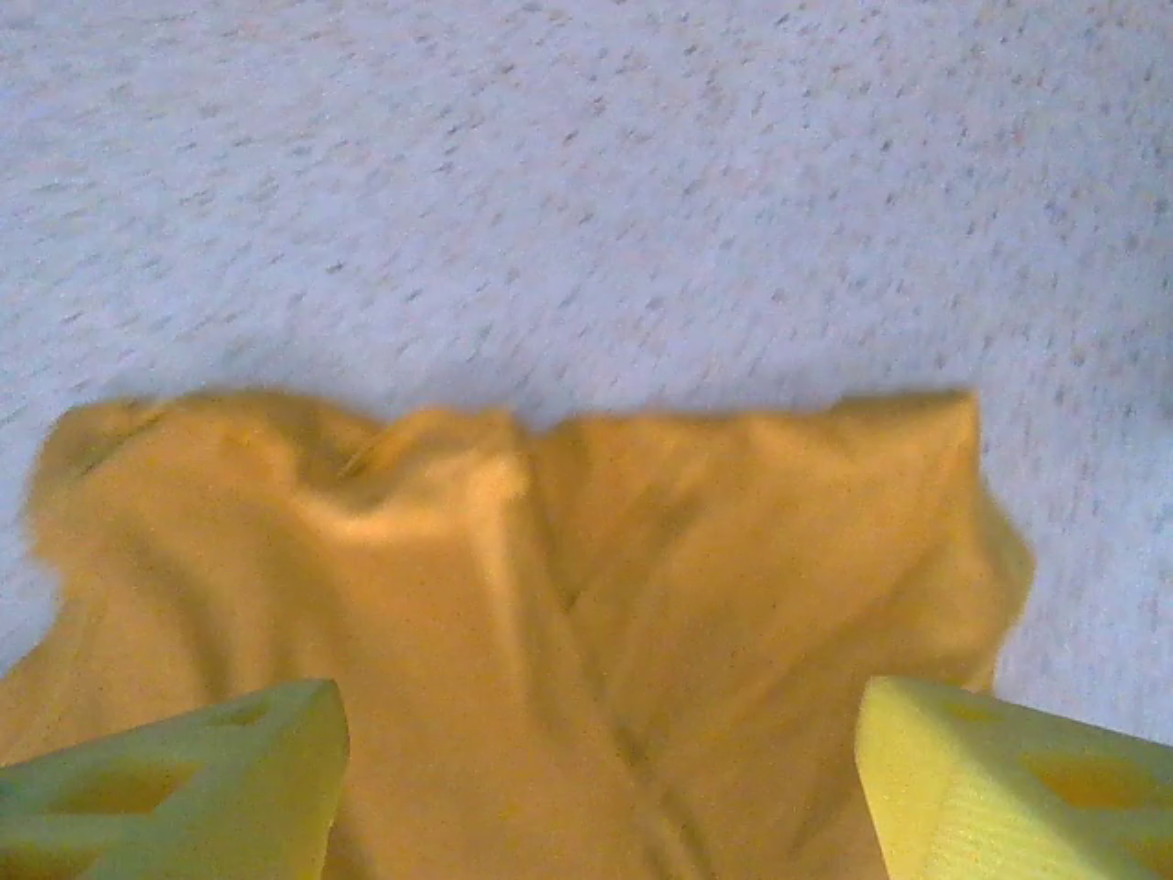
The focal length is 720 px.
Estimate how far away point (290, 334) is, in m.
0.246
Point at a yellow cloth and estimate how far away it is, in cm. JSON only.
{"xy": [600, 633], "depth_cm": 21.4}
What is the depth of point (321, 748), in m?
0.087
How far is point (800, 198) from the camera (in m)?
0.232
